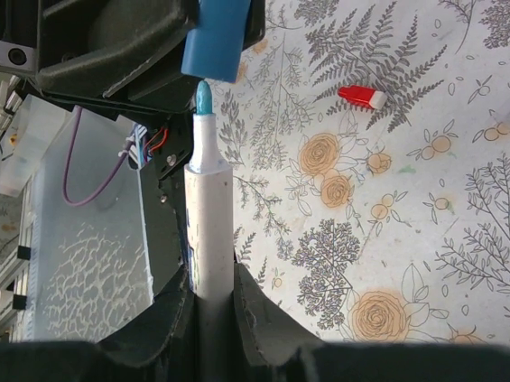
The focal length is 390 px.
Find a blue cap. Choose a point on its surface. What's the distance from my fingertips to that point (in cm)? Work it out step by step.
Where the fingertips would meet: pixel (215, 269), depth: about 14.9 cm
Blue cap: pixel (215, 38), depth: about 8.2 cm
Ahead = object depth - fingertip depth = 8.2 - 14.9 = -6.7 cm
Right of the fingertips: about 0.0 cm
Down from the fingertips: about -5.7 cm
Total distance = sqrt(ahead^2 + right^2 + down^2) = sqrt((-6.7)^2 + 0.0^2 + (-5.7)^2) = 8.8 cm
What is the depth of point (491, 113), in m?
0.249
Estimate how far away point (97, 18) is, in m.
0.125
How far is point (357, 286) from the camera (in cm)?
28.3
